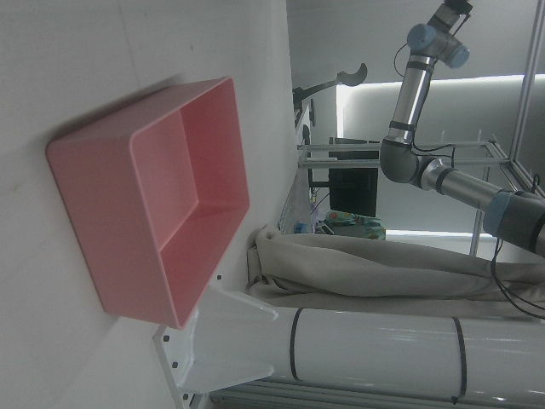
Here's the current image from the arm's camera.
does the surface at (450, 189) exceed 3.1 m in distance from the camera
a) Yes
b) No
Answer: b
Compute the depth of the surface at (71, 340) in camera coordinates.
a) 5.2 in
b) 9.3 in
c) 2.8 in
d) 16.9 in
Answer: d
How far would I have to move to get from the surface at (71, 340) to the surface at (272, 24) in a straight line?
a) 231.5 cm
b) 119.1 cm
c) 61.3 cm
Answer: b
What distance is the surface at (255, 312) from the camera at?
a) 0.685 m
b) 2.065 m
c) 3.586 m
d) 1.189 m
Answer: a
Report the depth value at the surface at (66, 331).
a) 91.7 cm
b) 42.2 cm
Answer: b
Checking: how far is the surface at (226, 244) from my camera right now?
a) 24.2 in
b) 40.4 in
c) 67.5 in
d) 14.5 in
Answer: a
